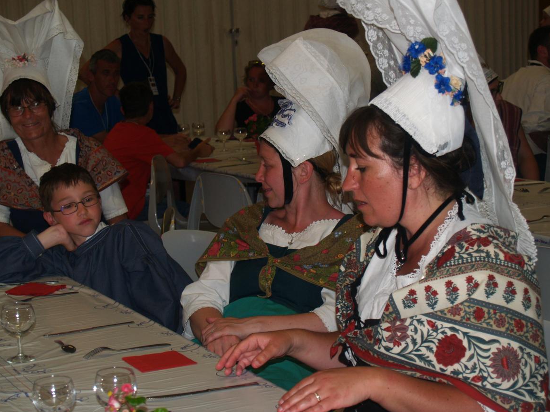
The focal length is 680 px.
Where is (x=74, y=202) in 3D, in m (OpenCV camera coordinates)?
(-0.82, -0.01, 2.80)

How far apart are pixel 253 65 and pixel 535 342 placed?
5.31 meters

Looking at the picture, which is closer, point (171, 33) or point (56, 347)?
point (56, 347)

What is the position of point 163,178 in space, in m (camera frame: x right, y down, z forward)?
(-0.79, -0.19, 4.88)

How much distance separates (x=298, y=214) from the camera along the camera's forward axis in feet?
8.45

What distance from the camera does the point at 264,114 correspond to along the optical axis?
22.0ft

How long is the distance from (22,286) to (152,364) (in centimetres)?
99

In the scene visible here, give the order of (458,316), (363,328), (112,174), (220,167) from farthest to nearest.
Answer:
(220,167) → (112,174) → (363,328) → (458,316)

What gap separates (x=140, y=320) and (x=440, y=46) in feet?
4.04

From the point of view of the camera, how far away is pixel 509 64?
366 inches

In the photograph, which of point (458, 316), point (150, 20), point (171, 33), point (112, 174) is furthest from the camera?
point (171, 33)

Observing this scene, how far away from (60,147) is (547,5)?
7586 mm

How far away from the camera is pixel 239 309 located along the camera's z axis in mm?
2512

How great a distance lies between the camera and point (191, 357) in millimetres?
1860

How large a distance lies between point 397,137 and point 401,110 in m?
0.09

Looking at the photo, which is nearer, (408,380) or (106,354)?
(408,380)

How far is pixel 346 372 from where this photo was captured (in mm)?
1559

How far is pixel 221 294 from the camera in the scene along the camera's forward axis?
8.53ft

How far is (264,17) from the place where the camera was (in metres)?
8.24

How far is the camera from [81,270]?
2.82 meters

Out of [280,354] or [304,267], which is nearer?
[280,354]

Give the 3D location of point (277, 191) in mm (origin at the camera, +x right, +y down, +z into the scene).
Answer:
(11, -52, 2547)

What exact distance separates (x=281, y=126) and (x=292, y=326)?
2.42 feet
